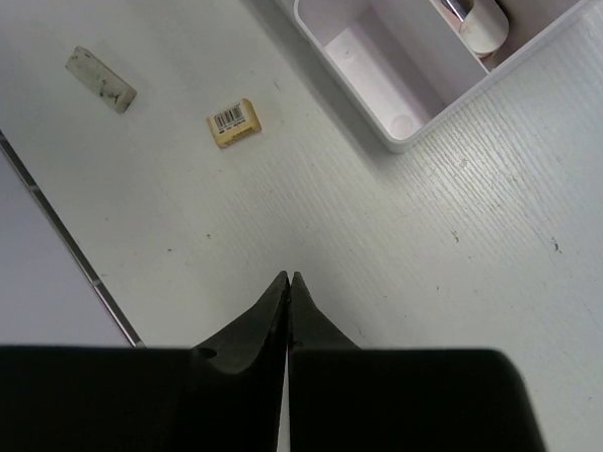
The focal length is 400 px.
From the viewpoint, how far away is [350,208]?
27.7 cm

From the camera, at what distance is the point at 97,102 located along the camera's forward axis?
313 millimetres

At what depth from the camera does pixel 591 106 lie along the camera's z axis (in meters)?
0.241

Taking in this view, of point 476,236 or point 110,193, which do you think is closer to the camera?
point 476,236

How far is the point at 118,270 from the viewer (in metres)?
0.321

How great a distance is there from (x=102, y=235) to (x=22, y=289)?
94 millimetres

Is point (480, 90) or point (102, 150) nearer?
point (480, 90)

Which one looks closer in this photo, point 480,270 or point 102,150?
point 480,270

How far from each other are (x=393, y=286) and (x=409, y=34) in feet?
0.521

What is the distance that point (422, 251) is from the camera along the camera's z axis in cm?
26.9

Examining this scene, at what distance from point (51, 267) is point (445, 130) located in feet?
1.077

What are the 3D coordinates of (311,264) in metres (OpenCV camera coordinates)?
(0.007, 0.027, 0.286)

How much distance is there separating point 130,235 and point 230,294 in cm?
9.5

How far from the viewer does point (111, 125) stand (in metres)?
0.312

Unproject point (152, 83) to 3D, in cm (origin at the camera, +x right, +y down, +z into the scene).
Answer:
(-11.2, -10.7, 30.2)

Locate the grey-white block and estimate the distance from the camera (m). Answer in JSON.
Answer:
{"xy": [100, 78], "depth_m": 0.299}

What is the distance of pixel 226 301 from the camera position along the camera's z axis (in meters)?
0.303

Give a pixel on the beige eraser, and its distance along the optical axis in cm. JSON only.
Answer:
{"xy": [233, 122], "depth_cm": 27.7}

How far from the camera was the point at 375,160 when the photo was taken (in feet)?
0.889
